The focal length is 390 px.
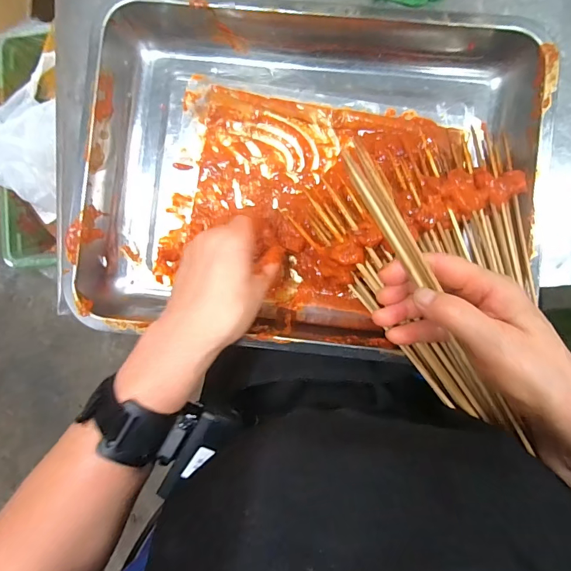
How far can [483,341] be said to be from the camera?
21.0 centimetres

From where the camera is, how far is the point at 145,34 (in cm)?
34.4

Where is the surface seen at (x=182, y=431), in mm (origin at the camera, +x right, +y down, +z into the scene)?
(-72, 102, 286)

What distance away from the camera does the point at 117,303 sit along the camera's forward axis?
0.360 meters

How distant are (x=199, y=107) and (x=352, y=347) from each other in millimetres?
258

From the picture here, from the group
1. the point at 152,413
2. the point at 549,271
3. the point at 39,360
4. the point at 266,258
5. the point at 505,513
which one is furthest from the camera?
the point at 39,360

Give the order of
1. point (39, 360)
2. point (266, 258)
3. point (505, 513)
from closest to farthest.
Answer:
point (505, 513)
point (266, 258)
point (39, 360)

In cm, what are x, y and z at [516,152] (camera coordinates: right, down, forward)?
(19.8, -11.4, 31.4)

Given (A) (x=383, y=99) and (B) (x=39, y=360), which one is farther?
(B) (x=39, y=360)

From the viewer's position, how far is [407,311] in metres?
0.263

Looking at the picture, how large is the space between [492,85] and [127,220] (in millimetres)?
360

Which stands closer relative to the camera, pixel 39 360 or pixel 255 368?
pixel 255 368

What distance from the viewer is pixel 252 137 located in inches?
14.12

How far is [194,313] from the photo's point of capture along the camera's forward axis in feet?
0.898

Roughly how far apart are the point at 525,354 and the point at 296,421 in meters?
0.138

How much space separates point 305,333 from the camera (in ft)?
1.098

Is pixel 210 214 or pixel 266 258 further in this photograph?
pixel 210 214

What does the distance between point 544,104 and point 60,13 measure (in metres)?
0.463

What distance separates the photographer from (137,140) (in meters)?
0.361

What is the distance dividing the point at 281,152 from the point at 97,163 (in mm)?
162

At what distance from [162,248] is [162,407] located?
148mm

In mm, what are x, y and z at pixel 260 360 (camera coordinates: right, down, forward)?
(-22, 69, 367)

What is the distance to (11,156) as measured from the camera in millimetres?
558
